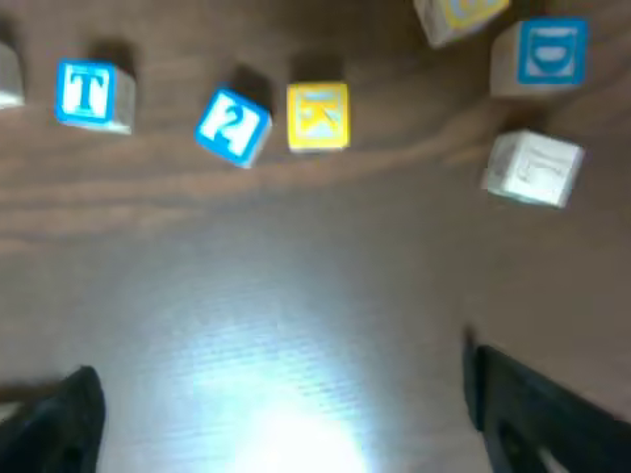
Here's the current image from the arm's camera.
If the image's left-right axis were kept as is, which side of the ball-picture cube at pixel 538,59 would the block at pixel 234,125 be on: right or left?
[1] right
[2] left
2
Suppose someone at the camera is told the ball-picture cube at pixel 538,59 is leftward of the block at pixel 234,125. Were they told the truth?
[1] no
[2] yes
1
